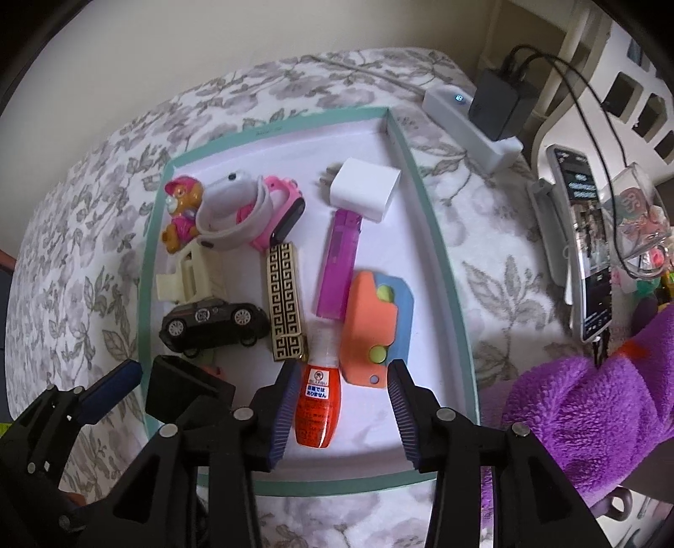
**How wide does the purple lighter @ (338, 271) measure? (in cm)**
1.9 centimeters.

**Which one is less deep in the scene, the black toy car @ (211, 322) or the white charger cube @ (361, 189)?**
The black toy car.

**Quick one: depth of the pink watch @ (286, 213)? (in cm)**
17.8 centimeters.

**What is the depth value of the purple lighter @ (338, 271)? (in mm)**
175 millimeters.

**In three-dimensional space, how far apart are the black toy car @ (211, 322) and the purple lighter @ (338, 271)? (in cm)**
8.9 centimeters.

